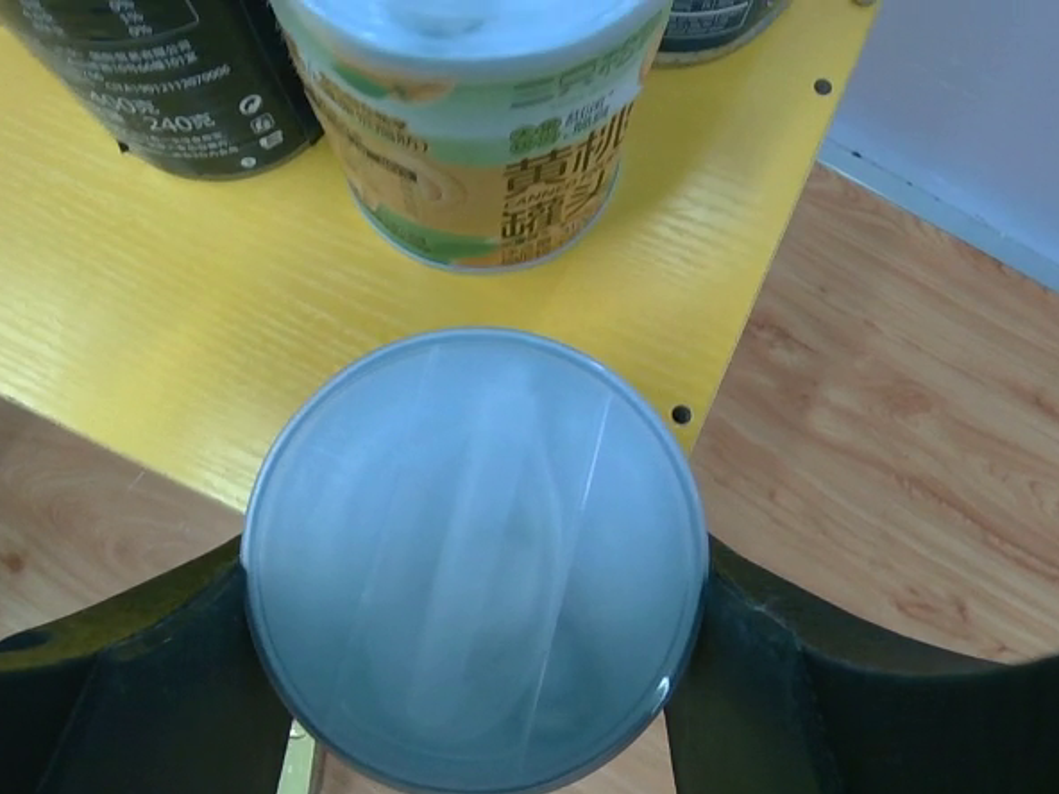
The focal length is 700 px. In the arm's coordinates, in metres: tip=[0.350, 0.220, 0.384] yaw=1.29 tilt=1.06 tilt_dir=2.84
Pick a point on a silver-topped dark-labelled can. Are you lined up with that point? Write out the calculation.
Silver-topped dark-labelled can: pixel (707, 27)
Where the gripper would land, going straight down: (483, 515)
Error right in the image ≈ 0.055 m
Error up in the image ≈ 0.122 m
Image right, in the arm's axes = (cos(yaw), sin(yaw)) = (cos(1.29), sin(1.29)) = (0.277, 0.961)
Image up, in the arm's axes = (-sin(yaw), cos(yaw)) = (-0.961, 0.277)
Move = error right × image right + error up × image up = 0.055 × (0.277, 0.961) + 0.122 × (-0.961, 0.277) = (-0.102, 0.087) m
New position = tip + move = (0.350, 0.220) + (-0.102, 0.087) = (0.248, 0.307) m
Distance to move = √((-0.102)² + 0.087²) = 0.134 m
Lined up (within 0.02 m)? 0.134 ≥ 0.02, so no
